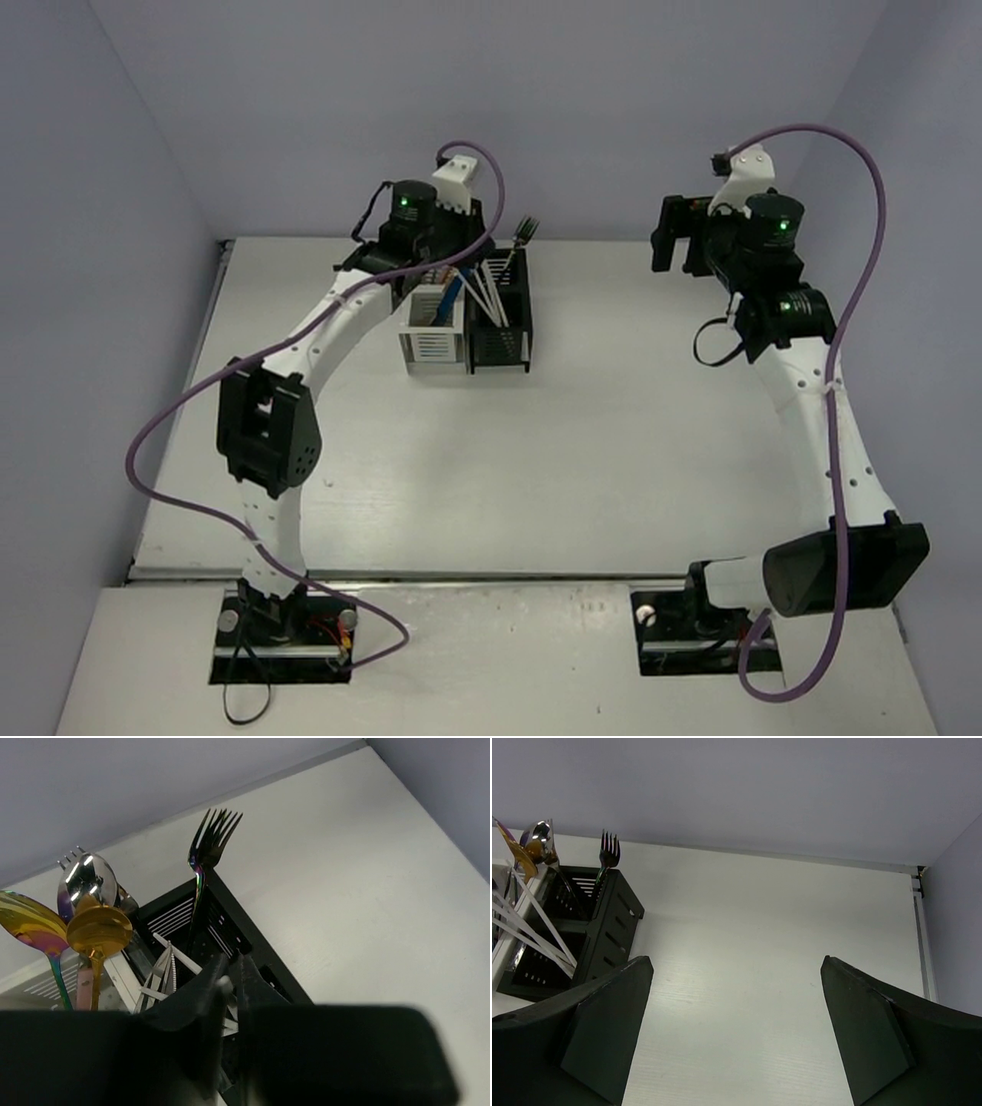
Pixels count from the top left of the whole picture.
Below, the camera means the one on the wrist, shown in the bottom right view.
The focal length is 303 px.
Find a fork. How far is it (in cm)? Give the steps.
Position in the image: (608, 845)
Edge pixels: (599, 856), (619, 859)
Apparent size = √((619 − 599)² + (859 − 856)²) = 20 px
Actual size ≈ 2.8 cm
Depth = focal length × actual size ÷ apparent size = 303 × 2.8 ÷ 20 = 42.4 cm
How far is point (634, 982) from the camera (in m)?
0.127
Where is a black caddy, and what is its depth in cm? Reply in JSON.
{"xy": [608, 930], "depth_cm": 41.7}
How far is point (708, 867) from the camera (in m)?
0.588
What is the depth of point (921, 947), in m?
0.514
